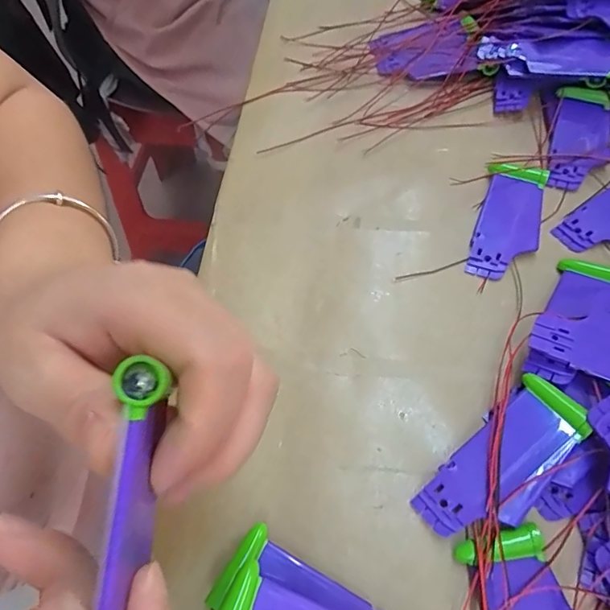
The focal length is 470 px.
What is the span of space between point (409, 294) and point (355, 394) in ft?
0.236

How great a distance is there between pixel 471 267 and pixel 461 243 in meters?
0.019

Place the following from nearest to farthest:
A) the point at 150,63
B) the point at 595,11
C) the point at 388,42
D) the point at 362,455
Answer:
the point at 362,455 → the point at 595,11 → the point at 388,42 → the point at 150,63

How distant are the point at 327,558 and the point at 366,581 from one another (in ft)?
0.063

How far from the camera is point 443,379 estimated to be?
25.8 centimetres

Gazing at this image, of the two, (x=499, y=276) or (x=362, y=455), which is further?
(x=499, y=276)

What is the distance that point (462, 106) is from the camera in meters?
0.364

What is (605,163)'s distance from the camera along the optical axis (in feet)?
1.051

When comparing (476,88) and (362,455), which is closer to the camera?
(362,455)

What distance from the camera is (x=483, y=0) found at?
1.215 ft

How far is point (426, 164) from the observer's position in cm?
34.2

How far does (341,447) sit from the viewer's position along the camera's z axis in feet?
0.795

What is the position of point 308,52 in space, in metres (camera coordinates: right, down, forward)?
(0.003, -0.213, 0.402)

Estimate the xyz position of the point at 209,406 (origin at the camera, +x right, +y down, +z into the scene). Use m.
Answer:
(-0.025, 0.027, 0.125)

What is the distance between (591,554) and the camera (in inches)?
8.22

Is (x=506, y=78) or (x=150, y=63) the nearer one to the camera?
(x=506, y=78)

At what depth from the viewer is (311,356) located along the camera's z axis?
0.875 feet

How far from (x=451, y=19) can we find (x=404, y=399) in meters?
0.314

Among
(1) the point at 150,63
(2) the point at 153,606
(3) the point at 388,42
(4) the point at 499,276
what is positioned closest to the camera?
(2) the point at 153,606

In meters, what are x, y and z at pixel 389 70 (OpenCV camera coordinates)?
(0.068, -0.190, 0.384)

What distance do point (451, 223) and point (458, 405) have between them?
12.3 cm

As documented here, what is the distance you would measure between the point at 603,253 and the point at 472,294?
87mm

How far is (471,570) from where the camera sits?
0.213m
